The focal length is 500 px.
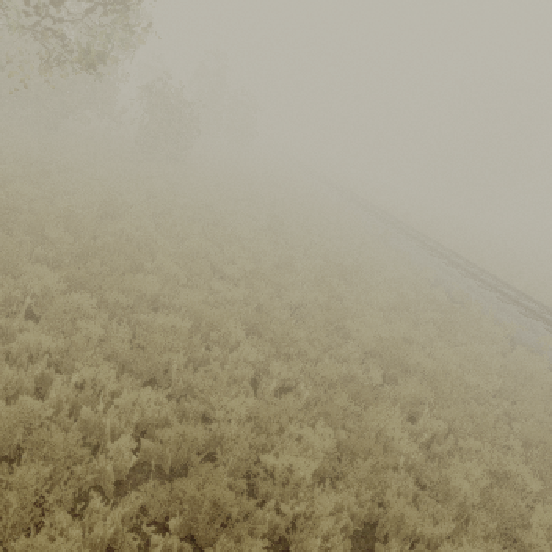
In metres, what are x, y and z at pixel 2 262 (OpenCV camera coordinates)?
(-4.38, -0.23, 8.07)

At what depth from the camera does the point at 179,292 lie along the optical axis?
9787 mm

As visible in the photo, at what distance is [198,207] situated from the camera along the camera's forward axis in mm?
15305

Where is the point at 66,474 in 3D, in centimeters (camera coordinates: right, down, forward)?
(-184, 173, 451)

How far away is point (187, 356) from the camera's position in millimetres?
7016

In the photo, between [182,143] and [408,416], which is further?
[182,143]

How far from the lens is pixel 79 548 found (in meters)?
4.15

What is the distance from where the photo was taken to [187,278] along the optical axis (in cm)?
1051

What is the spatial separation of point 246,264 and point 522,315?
9595mm

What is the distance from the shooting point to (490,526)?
235 inches

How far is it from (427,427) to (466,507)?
1602 millimetres

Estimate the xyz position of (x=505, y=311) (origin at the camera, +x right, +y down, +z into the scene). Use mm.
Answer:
(7386, 1096, 16128)

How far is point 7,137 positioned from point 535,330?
1825 centimetres

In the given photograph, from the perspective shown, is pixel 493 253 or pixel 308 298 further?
pixel 493 253

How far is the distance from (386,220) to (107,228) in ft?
61.3

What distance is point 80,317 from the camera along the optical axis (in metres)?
7.97

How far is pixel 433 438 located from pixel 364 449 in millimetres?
1587

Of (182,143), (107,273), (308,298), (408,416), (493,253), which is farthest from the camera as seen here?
(493,253)

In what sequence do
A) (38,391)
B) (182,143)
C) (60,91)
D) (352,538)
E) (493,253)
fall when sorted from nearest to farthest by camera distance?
(352,538), (38,391), (60,91), (182,143), (493,253)

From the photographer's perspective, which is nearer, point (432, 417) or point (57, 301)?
point (57, 301)

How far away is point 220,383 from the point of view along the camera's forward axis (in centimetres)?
659
